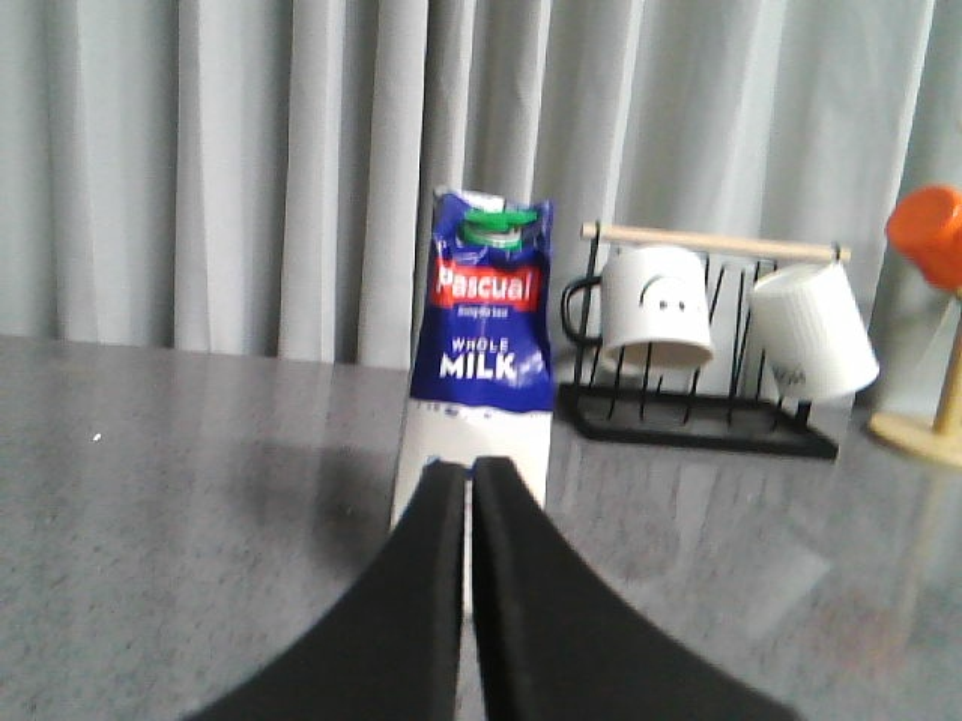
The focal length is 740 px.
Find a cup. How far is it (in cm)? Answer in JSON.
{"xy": [806, 322], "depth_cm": 60.9}
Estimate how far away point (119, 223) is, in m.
0.75
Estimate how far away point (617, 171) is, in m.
0.77
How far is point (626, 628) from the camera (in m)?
0.07
